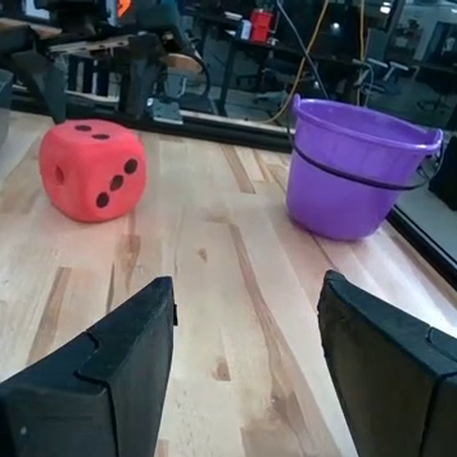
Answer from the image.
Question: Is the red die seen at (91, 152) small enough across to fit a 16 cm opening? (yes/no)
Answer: Yes.

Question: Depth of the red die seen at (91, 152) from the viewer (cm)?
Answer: 37.2

